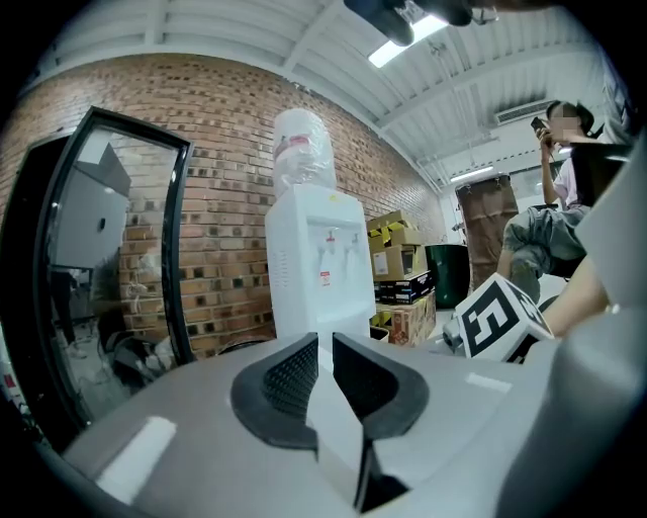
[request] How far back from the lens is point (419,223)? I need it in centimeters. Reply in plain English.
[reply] Seen from the camera, point (419,223) lies at a depth of 232.1 cm.
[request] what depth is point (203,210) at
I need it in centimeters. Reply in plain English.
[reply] Looking through the camera, point (203,210) is about 57.3 cm away.
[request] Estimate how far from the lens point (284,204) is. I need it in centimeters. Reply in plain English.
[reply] The depth of point (284,204) is 44.0 cm.
